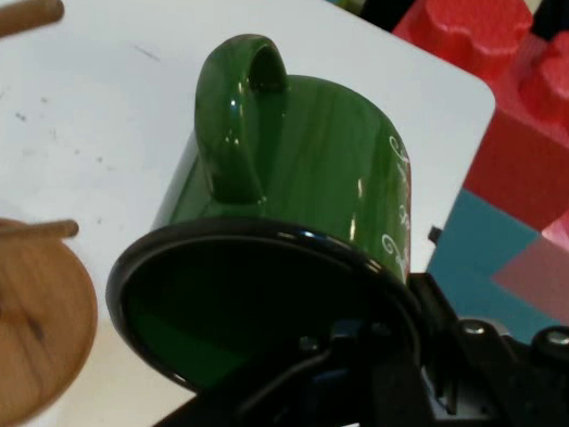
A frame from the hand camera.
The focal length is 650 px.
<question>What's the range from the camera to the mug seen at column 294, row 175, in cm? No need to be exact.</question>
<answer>16</answer>
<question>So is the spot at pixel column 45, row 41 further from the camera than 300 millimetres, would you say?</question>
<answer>Yes.</answer>
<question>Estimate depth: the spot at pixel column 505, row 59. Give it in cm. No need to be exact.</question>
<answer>76</answer>
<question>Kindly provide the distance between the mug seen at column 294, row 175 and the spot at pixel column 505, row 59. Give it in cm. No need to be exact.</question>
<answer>68</answer>
